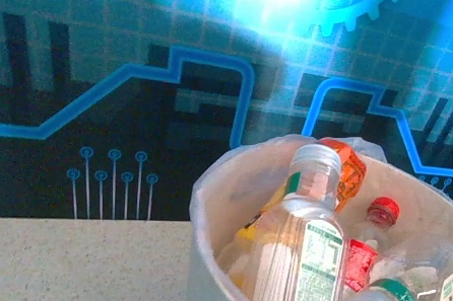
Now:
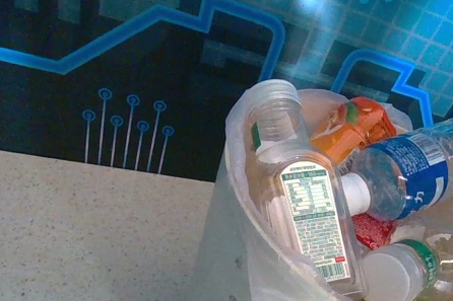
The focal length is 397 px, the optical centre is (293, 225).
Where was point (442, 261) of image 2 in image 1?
[419, 295]
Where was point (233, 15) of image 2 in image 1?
[201, 63]
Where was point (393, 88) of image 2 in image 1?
[368, 110]
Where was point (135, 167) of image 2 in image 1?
[125, 217]
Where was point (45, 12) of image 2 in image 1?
[19, 84]
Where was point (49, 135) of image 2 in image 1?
[36, 197]
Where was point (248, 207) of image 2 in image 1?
[218, 277]
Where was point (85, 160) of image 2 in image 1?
[75, 216]
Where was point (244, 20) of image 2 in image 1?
[212, 67]
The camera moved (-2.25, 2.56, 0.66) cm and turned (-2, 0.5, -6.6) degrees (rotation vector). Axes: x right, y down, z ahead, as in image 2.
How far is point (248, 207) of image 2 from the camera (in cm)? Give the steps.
In image 1: (218, 277)
Lens distortion: small
Without the rotation = (218, 277) rotated by (2, -0.5, 6.6) degrees = (210, 254)
Parallax in y = 254 − 207 = 47 px
Pixels from centre = 254 − 225 = 29 px
Depth = (focal length × move down − pixels from centre × move ahead) / parallax = (397 × 2.56 − 29 × 0.66) / 47 = (1016.32 − 19.14) / 47 = 997.18 / 47 = 21.2 cm
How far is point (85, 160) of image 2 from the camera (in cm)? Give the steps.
In image 1: (75, 216)
Lens distortion: small
Without the rotation = (75, 216) rotated by (2, -0.5, 6.6) degrees = (73, 177)
Parallax in y = 177 − 160 = 17 px
Pixels from centre = 177 − 225 = -48 px
Depth = (focal length × move down − pixels from centre × move ahead) / parallax = (397 × 2.56 − (-48) × 0.66) / 17 = (1016.32 − (-31.68)) / 17 = 1048 / 17 = 61.6 cm
